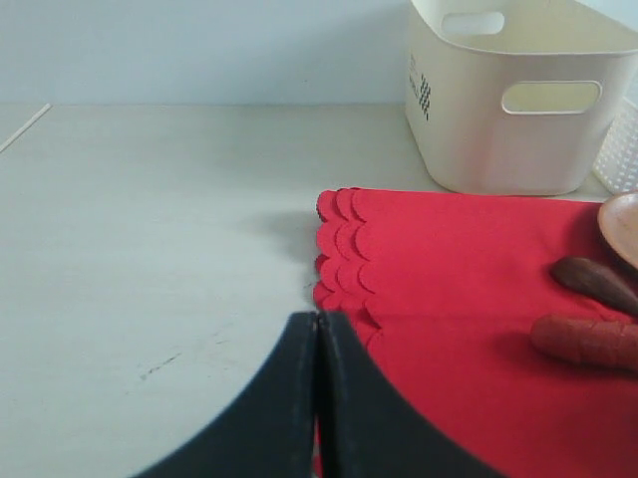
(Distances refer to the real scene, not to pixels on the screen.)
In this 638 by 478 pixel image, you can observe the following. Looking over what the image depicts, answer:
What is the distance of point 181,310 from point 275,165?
0.221 m

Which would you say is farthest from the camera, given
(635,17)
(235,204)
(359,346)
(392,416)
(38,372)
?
(635,17)

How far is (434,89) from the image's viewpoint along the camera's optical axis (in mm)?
466

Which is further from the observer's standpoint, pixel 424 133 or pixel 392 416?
pixel 424 133

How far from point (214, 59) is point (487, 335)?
0.480 meters

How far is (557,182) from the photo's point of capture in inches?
18.45

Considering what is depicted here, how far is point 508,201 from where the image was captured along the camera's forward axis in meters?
0.453

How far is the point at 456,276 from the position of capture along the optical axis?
1.247ft

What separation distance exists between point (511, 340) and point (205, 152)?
37.7 cm

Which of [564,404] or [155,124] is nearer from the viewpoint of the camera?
[564,404]

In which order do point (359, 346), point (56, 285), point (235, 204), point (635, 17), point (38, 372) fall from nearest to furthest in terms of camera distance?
point (359, 346)
point (38, 372)
point (56, 285)
point (235, 204)
point (635, 17)

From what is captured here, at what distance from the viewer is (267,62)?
63.5cm

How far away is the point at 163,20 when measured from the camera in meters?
0.605

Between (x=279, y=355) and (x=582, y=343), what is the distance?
0.896 feet

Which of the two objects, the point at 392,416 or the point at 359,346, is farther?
the point at 359,346

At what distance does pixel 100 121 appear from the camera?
626mm

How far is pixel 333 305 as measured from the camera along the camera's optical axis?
0.355 m

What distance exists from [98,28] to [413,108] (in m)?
0.398

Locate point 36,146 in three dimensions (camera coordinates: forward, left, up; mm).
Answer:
(571, 324, 81)

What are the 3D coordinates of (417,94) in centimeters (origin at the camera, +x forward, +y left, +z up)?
(53.2, -10.8, 13.3)

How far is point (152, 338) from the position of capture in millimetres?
340

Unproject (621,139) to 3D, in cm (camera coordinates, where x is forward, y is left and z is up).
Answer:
(46.4, -28.5, 7.2)

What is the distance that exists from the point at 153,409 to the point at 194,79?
465 millimetres
